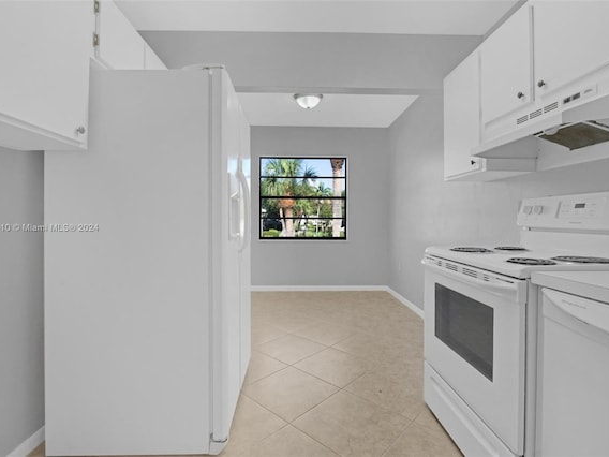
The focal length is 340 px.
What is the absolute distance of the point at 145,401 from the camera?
151 cm

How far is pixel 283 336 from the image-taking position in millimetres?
3211

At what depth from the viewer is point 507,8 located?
2295 mm

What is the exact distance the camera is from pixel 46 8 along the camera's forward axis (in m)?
1.21

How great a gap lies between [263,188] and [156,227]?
13.0ft

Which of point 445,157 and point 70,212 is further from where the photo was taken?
point 445,157

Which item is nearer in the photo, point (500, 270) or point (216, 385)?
point (500, 270)

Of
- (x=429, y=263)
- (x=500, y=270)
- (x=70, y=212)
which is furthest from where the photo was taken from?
(x=429, y=263)

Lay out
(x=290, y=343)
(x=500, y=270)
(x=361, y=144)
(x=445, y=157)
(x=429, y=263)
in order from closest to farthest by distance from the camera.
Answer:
(x=500, y=270) < (x=429, y=263) < (x=445, y=157) < (x=290, y=343) < (x=361, y=144)

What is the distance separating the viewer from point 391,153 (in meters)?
5.19

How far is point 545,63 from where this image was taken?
1.55 meters

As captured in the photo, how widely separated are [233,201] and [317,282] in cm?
387

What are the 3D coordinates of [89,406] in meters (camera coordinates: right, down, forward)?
(-0.96, 0.80, 1.51)

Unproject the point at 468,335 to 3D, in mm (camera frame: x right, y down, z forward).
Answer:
(732, 478, 1506)

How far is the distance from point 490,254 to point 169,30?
9.00 feet

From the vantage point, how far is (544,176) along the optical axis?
1937 millimetres

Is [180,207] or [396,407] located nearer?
[180,207]

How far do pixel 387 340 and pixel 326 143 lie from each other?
11.0 feet

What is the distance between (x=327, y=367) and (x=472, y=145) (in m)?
1.83

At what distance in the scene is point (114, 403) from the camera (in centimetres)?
151

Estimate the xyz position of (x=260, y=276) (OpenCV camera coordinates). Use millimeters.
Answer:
(-712, 763, 5375)

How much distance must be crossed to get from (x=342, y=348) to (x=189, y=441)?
5.34 ft

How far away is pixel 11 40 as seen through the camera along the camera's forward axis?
1067mm
